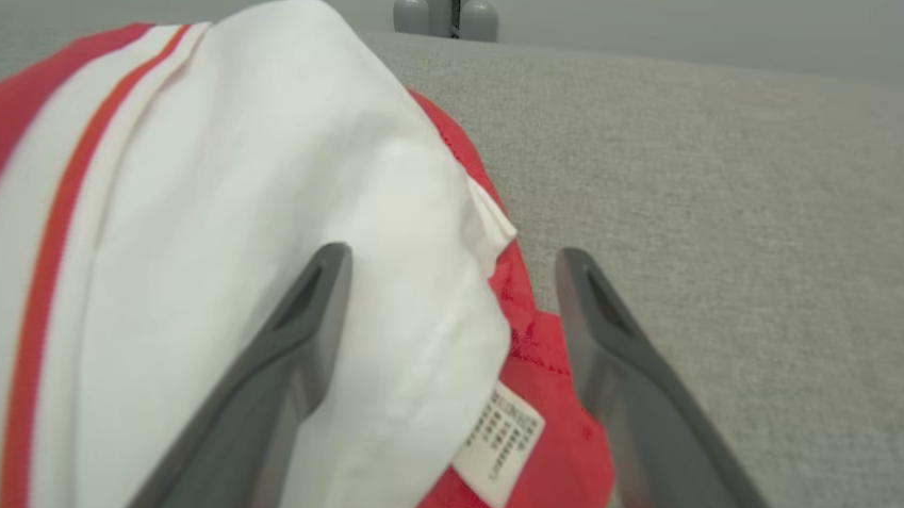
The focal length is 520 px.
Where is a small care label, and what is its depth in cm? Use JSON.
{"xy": [499, 443], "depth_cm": 11.5}
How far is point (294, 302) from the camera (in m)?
0.090
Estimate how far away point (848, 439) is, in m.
0.133
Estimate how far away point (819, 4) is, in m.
0.462
